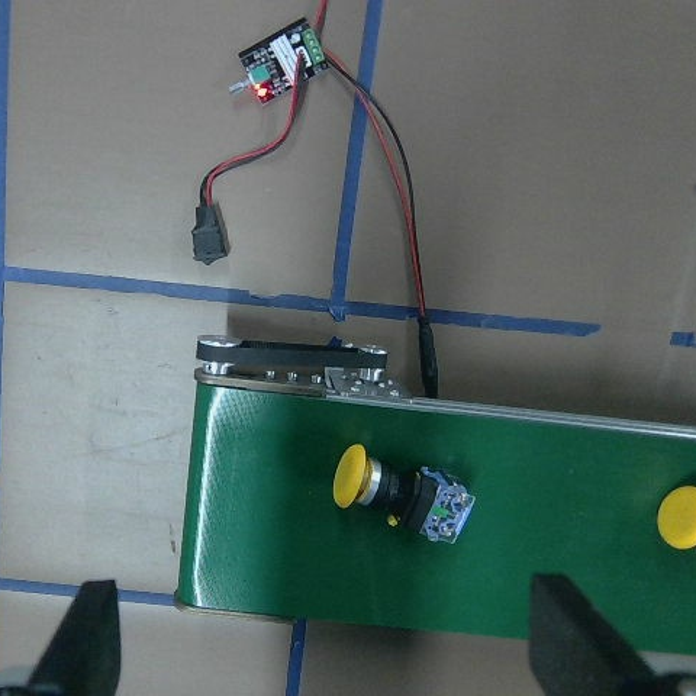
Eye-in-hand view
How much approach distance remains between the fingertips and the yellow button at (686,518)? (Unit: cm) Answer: 24.4
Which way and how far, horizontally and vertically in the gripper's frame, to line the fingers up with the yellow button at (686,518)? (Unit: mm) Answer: 242 right, then 73 down
